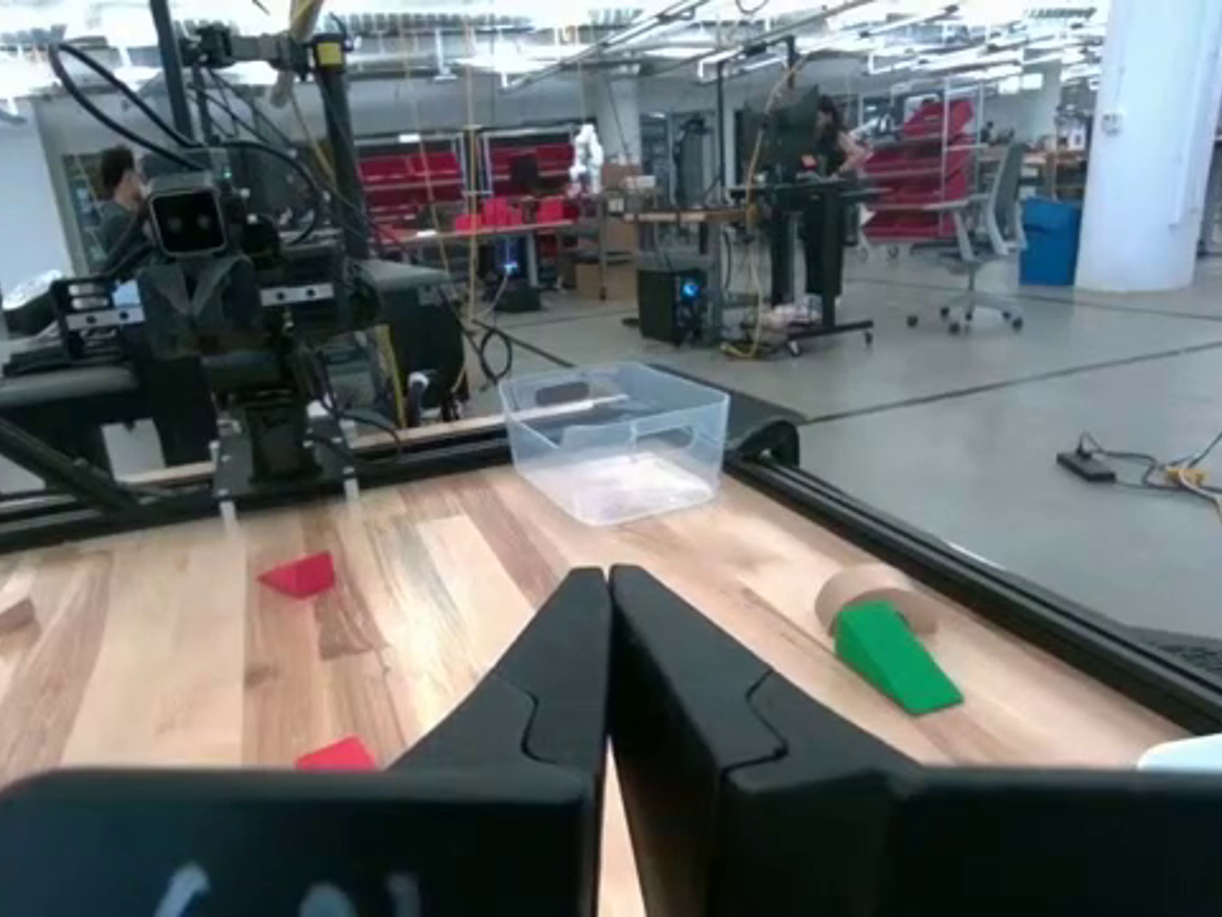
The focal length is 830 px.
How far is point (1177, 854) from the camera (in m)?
0.035
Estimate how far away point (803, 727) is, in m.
0.064
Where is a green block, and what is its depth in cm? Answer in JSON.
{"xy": [882, 650], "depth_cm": 41.2}
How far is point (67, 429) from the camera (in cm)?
105.7
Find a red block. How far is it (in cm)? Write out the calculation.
Position in the image: (299, 576)
Edge pixels: (275, 588), (332, 567)
Size in the image = √((332 − 275)² + (588 − 567)²) = 61 px
True size ≈ 4.2 cm
Depth = focal length × true size / size in the image = 830 × 4.2 / 61 = 57.1 cm
